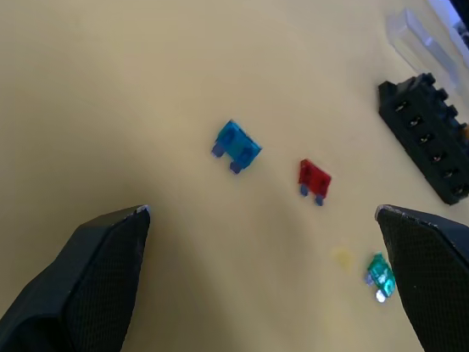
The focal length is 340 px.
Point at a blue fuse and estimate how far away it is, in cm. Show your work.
Pixel: (233, 142)
Edge pixels: (218, 133), (251, 162)
Size in the image = √((251 − 218)² + (162 − 133)²) = 44 px
Actual size ≈ 1.7 cm
Depth = focal length × actual size ÷ size in the image = 340 × 1.7 ÷ 44 = 13.1 cm
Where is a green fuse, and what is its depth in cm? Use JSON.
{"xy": [380, 275], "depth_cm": 15.7}
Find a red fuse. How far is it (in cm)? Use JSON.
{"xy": [314, 180], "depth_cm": 15.6}
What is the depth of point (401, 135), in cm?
23.3
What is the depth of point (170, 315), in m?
0.10
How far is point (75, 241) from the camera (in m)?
0.07
